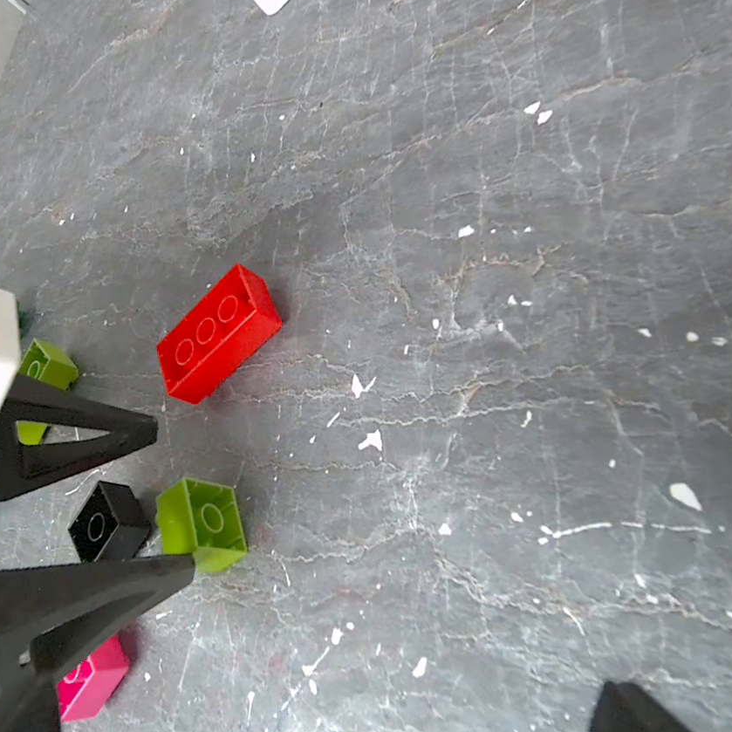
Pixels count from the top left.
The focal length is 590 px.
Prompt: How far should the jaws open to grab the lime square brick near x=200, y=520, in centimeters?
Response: I'd put it at 3.5 centimeters.

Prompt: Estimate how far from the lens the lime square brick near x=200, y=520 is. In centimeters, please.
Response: 25.7 centimeters.

